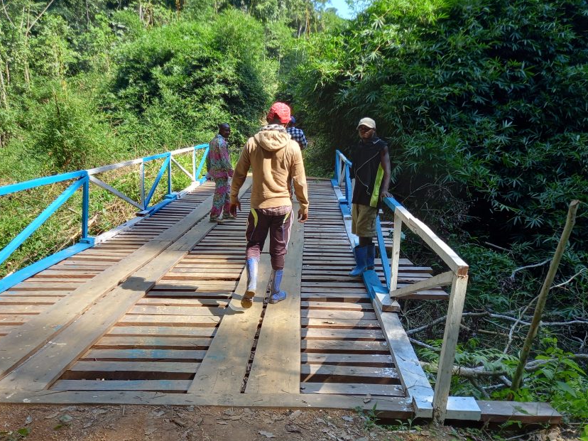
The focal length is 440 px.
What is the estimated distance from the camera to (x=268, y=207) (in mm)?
3559

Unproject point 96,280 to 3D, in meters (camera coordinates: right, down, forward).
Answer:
(-1.91, 0.59, 4.22)

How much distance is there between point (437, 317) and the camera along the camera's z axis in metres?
5.53

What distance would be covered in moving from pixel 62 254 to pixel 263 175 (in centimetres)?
295

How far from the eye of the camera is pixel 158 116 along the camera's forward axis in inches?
641

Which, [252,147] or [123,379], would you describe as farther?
[252,147]

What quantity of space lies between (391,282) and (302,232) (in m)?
2.92

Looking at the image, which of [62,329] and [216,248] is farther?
[216,248]

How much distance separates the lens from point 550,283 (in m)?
2.14

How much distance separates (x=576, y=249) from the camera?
717 cm

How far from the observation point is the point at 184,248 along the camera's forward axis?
5.56 m

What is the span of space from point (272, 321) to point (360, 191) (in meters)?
1.59

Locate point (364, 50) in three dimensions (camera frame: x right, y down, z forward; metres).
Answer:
(1.51, -3.64, 9.58)

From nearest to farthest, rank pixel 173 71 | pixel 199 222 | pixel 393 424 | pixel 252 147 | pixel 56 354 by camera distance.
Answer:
pixel 393 424 < pixel 56 354 < pixel 252 147 < pixel 199 222 < pixel 173 71

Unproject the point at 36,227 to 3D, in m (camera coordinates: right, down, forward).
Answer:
(-2.54, 0.07, 4.28)

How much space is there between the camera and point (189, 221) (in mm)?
7198

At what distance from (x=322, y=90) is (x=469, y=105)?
11.9ft

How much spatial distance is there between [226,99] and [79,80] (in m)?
7.50

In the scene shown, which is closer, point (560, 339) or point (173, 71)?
point (560, 339)

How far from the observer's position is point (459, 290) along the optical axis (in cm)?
218

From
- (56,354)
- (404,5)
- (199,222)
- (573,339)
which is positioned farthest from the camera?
(404,5)

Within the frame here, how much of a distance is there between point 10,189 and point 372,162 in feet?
11.0

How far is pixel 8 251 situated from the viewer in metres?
3.83
